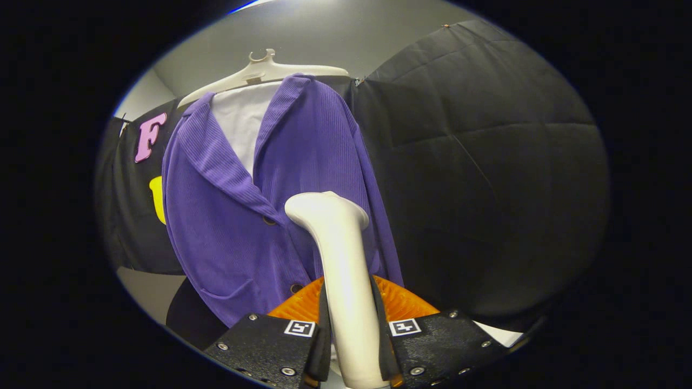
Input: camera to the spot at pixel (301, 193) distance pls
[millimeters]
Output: 202 mm
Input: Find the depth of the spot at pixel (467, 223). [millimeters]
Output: 484 mm
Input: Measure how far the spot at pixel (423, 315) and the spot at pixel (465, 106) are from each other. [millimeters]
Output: 635 mm
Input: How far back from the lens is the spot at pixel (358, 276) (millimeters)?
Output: 113 mm
